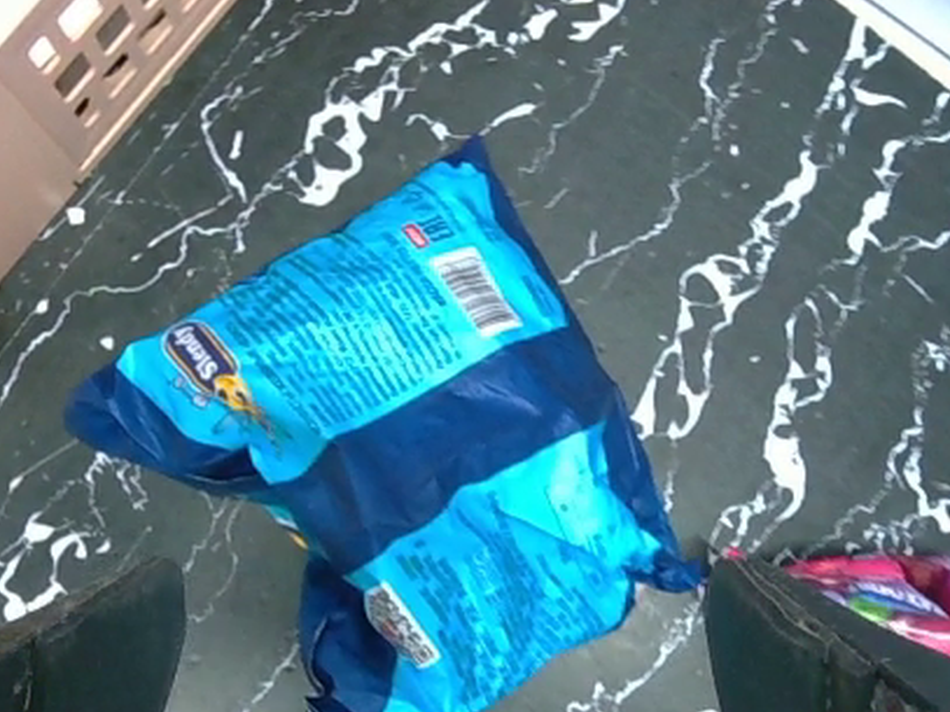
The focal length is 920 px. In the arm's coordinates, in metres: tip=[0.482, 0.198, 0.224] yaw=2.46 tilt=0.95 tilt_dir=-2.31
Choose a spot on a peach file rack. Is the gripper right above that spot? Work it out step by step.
Peach file rack: at (61, 12)
Spot straight below the gripper: (418, 556)
Gap right in the image ~ -0.107 m
Gap up in the image ~ 0.159 m
Image right, in the arm's axes = (cos(yaw), sin(yaw)) = (cos(2.46), sin(2.46)) = (-0.777, 0.630)
Image up, in the arm's axes = (-sin(yaw), cos(yaw)) = (-0.630, -0.777)
Move = gap right * image right + gap up * image up = -0.107 * (-0.777, 0.630) + 0.159 * (-0.630, -0.777) = (-0.017, -0.191) m
Target = tip + move = (0.482, 0.198) + (-0.017, -0.191) = (0.465, 0.007) m
Distance to move = sqrt((-0.017)**2 + (-0.191)**2) = 0.192 m
Lined up (within 0.02 m)? 0.192 >= 0.02, so no
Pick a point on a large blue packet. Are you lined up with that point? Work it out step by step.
Large blue packet: at (397, 386)
Spot straight below the gripper: (418, 556)
Gap right in the image ~ -0.006 m
Gap up in the image ~ 0.054 m
Image right, in the arm's axes = (cos(yaw), sin(yaw)) = (cos(2.46), sin(2.46)) = (-0.777, 0.630)
Image up, in the arm's axes = (-sin(yaw), cos(yaw)) = (-0.630, -0.777)
Move = gap right * image right + gap up * image up = -0.006 * (-0.777, 0.630) + 0.054 * (-0.630, -0.777) = (-0.029, -0.046) m
Target = tip + move = (0.482, 0.198) + (-0.029, -0.046) = (0.453, 0.152) m
Distance to move = sqrt((-0.029)**2 + (-0.046)**2) = 0.054 m
Lined up (within 0.02 m)? 0.054 >= 0.02, so no
